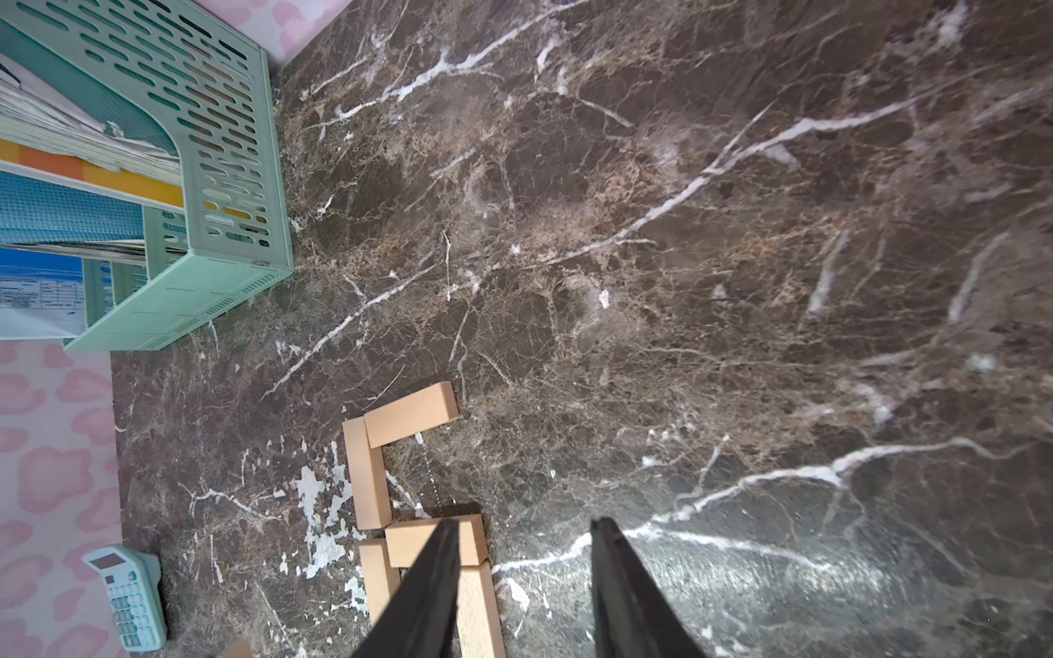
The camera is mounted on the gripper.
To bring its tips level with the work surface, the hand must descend 16 cm.
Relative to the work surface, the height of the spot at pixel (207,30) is 6 cm.
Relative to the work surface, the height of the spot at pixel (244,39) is 2 cm.
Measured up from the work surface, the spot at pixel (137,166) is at 11 cm.
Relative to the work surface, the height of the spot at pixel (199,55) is 7 cm.
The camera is 24 cm above the work surface.
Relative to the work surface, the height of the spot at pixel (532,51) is 0 cm.
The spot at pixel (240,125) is 4 cm above the work surface.
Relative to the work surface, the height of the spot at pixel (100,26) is 13 cm.
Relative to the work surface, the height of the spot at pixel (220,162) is 6 cm.
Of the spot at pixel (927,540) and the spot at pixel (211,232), the spot at pixel (211,232) is higher.
